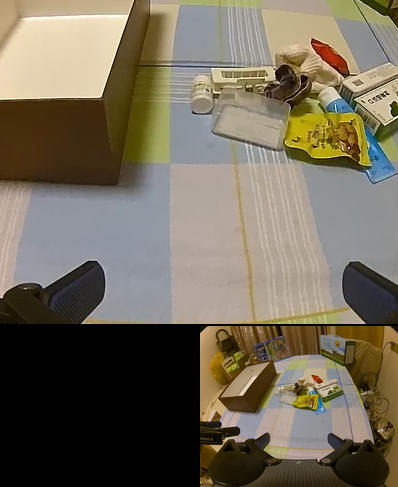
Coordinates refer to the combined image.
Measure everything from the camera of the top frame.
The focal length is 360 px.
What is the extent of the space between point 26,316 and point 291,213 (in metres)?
0.310

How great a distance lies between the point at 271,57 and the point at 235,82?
0.117 meters

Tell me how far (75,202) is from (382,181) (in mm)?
340

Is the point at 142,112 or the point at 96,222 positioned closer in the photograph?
the point at 96,222

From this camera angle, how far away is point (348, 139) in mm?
398

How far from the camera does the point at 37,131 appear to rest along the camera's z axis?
0.293 m

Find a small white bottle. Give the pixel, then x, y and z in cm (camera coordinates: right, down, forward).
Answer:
(202, 93), at (0.3, -8.0, 42.1)

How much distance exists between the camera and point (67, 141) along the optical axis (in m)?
0.304

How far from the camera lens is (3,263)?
29.7cm

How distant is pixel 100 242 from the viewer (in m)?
0.320

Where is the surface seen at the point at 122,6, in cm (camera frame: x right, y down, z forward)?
(-12.7, -25.2, 54.4)

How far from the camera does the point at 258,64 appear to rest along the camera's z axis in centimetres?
50.3

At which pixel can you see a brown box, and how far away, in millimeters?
(23, 72), 462 millimeters

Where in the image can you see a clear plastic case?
(251,120)

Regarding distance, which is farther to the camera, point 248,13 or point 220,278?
point 248,13

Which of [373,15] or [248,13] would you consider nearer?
[248,13]

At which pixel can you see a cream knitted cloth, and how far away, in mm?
(306,60), 450 mm

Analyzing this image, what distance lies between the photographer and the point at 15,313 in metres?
0.076

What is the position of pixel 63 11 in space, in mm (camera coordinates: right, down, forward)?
(-229, -252, 543)

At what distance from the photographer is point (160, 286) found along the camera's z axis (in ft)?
0.979

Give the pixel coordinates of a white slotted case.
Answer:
(241, 76)

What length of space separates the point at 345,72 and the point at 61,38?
1.424 feet

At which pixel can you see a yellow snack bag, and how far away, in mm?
[330,138], 402 mm
